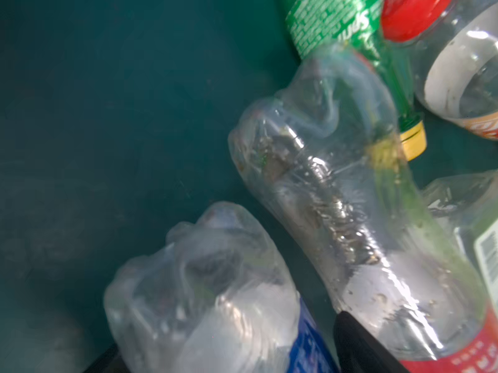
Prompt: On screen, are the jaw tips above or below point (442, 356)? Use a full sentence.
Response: The jaw tips appear above point (442, 356) in the 2D image.

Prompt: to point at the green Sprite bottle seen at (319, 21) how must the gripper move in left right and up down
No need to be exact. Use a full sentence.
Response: For a straight-on approach to the green Sprite bottle seen at (319, 21), shift the end effector 4 centimetres right and 11 centimetres up.

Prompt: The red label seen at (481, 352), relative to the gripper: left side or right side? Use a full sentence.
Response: The red label seen at (481, 352) is positioned to the gripper's right.

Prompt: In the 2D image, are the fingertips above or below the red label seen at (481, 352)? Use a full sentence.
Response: In the 2D image, the fingertips are above the red label seen at (481, 352).

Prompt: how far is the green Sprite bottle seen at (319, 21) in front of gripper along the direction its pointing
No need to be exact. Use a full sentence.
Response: Measured along the approach axis, the fingertips are short of the green Sprite bottle seen at (319, 21) by 5 centimetres.

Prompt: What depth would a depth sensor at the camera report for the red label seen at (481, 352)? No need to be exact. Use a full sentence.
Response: The depth of the red label seen at (481, 352) is 8 centimetres.

